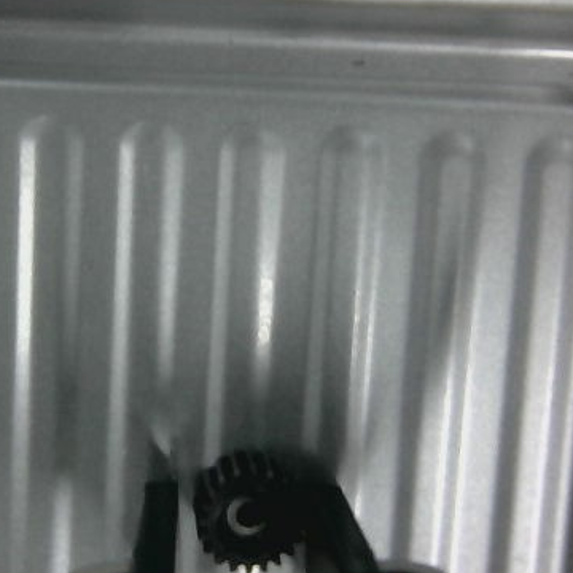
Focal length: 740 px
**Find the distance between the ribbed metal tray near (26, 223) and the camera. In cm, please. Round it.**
15

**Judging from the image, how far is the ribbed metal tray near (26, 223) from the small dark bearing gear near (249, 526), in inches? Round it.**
3

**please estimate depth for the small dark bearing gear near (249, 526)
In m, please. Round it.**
0.15

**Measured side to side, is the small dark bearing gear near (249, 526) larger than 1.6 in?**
no

